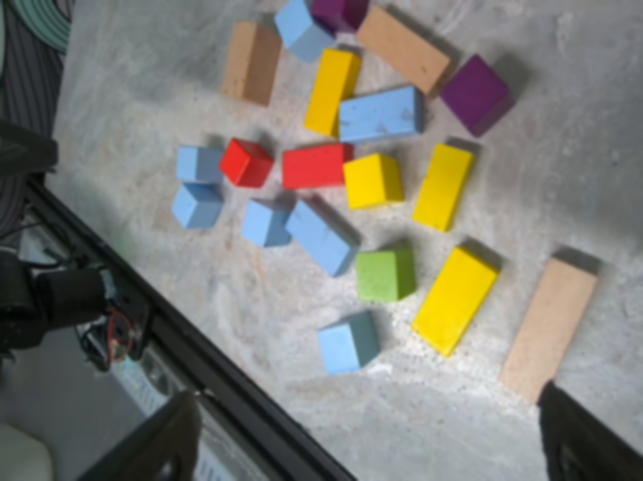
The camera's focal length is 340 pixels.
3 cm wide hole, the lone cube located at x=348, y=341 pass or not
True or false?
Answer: false
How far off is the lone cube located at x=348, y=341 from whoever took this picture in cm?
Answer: 23.7
